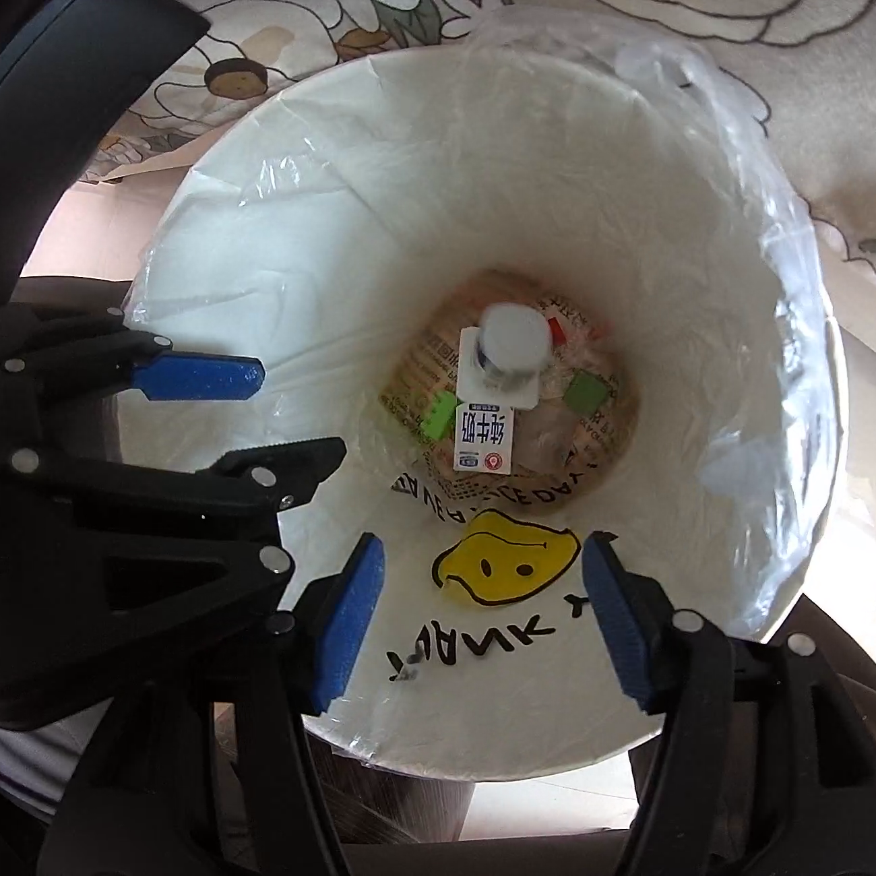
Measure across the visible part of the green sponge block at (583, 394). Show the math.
Physical size ~ 3.5 cm
Edge pixels: (572, 410), (597, 377)
Size in the image = sqrt((597 - 572)**2 + (410 - 377)**2) = 41 px
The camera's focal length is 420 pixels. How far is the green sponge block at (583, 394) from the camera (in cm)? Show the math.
Distance = focal length * physical size / size in the image = 420 * 3.5 / 41 = 35.9 cm
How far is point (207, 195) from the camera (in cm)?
11.1
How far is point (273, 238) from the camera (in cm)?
15.4
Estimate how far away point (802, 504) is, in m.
0.062
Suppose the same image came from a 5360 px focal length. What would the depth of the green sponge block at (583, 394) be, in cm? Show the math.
Distance = focal length * physical size / size in the image = 5360 * 3.5 / 41 = 457.6 cm
